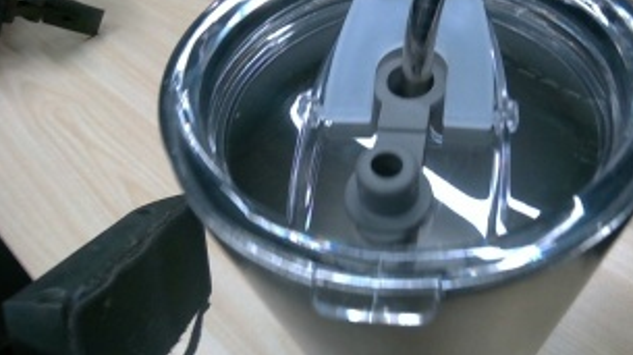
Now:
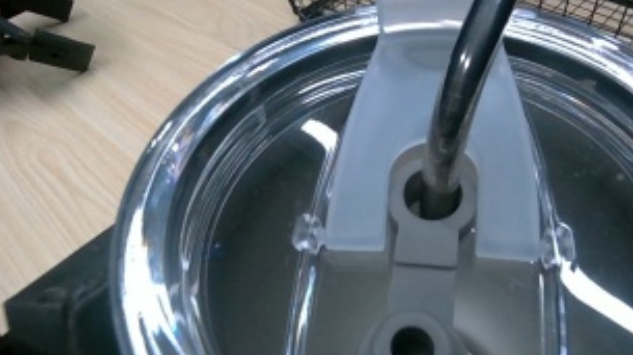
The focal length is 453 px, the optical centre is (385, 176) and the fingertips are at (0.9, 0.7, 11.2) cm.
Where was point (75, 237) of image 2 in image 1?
[92, 186]
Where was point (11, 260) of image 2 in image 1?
[33, 205]
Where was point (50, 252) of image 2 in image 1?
[70, 199]
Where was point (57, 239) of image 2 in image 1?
[75, 188]
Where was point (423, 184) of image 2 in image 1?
[402, 77]
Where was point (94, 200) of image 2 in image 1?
[108, 153]
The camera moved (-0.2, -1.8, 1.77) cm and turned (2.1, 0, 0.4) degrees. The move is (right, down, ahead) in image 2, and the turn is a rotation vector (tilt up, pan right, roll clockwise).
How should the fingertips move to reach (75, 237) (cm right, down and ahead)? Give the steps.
Same point in image 1: (92, 186)
Lens distortion: small
With the camera's turn undone = (92, 186) rotated by (-2.1, 0, -0.4) degrees = (92, 205)
Parallax in y = 205 - 237 = -32 px
Pixels from centre = 205 - 176 = 29 px
Depth = (focal length × move down - pixels from centre × move ahead) / parallax = (453 × (-1.8) - 29 × 1.77) / (-32) = (-815.4 - 51.33) / (-32) = -866.73 / (-32) = 27.1 cm
Right of the camera ≈ -18.7 cm
Down from the camera ≈ 3.7 cm
Offset = (right, down, depth) - fingertips = (-18.7, 3.7, 27.1) - (0.9, 0.7, 11.2) = (-19.6, 3.0, 15.9) cm
Between the fingers? no
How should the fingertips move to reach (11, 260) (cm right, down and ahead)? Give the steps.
Same point in image 1: (33, 205)
Lens distortion: small
With the camera's turn undone = (33, 205) rotated by (-2.1, 0, -0.4) degrees = (32, 224)
Parallax in y = 224 - 260 = -36 px
Pixels from centre = 224 - 176 = 48 px
Depth = (focal length × move down - pixels from centre × move ahead) / parallax = (453 × (-1.8) - 48 × 1.77) / (-36) = (-815.4 - 84.96) / (-36) = -900.36 / (-36) = 25.0 cm
Right of the camera ≈ -20.9 cm
Down from the camera ≈ 4.7 cm
Offset = (right, down, depth) - fingertips = (-20.9, 4.7, 25.0) - (0.9, 0.7, 11.2) = (-21.8, 4.0, 13.8) cm
Between the fingers? no
